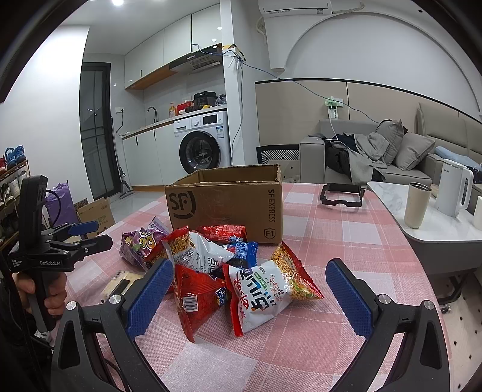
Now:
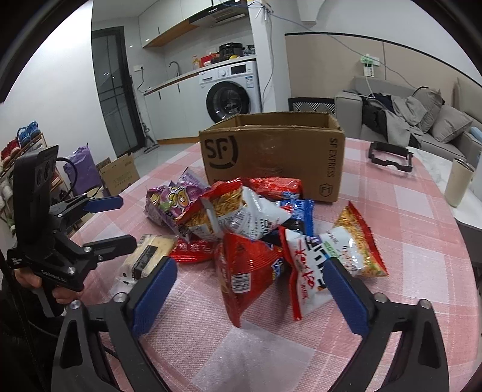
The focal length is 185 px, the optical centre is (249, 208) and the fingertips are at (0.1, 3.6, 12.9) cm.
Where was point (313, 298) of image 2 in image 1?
[249, 317]
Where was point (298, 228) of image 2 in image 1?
[241, 265]
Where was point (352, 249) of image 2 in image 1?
[279, 277]
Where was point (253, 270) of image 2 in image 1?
[198, 294]
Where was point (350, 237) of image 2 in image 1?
[278, 268]
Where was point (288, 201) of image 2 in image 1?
[233, 244]
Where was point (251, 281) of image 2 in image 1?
[198, 303]
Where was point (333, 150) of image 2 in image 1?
[272, 199]
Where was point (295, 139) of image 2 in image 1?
[240, 193]
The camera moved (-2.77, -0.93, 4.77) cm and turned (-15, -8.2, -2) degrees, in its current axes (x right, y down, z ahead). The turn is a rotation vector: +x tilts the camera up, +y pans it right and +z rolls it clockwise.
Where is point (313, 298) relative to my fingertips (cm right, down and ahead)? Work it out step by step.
Same point in image 1: (249, 317)
Lens distortion: too large to triangulate
Depth by eye ≈ 12.0 cm
Right of the camera ≈ 4.8 cm
Down from the camera ≈ 6.6 cm
Offset = (right, down, depth) − fingertips = (4.8, 6.6, 12.0) − (0.1, 3.6, 12.9) = (4.7, 3.0, -0.9) cm
Would closing now pinch that exact spot? no
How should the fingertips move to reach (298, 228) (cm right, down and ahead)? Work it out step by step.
Same point in image 1: (241, 265)
Lens distortion: small
Corrected for the turn = (241, 265) rotated by (15, 8.2, 2) degrees = (266, 215)
Parallax in x = 266 − 298 = -32 px
Pixels from centre = 266 − 249 = 17 px
Depth = (focal length × move right − pixels from centre × move ahead) / parallax = (185 × (-2.77) − 17 × 4.77) / (-32) = (-512.45 − 81.09) / (-32) = -593.54 / (-32) = 18.5 cm
Right of the camera = (x − centre x) × depth / focal length = (298 − 249) × 18.5 / 185 = 4.9 cm
Down from the camera = (y − centre y) × depth / focal length = (228 − 208) × 18.5 / 185 = 2.0 cm
Offset = (right, down, depth) − fingertips = (4.9, 2.0, 18.5) − (0.1, 3.6, 12.9) = (4.8, -1.6, 5.6) cm
Would closing now pinch that exact spot? no
